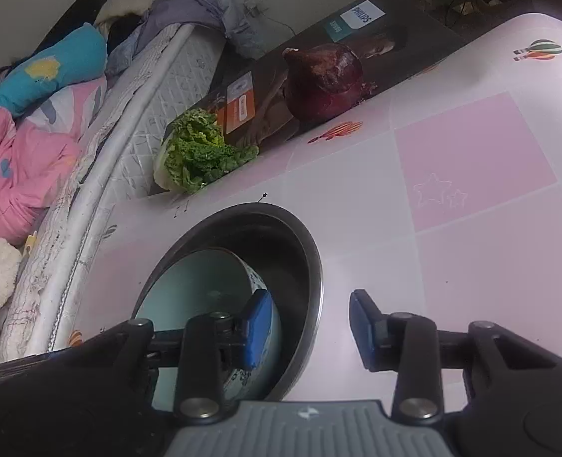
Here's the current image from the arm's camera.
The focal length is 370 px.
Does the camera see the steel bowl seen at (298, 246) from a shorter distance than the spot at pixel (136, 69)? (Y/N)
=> Y
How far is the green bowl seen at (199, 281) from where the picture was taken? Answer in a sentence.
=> Its depth is about 0.241 m.
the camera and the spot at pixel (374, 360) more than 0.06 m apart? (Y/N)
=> Y
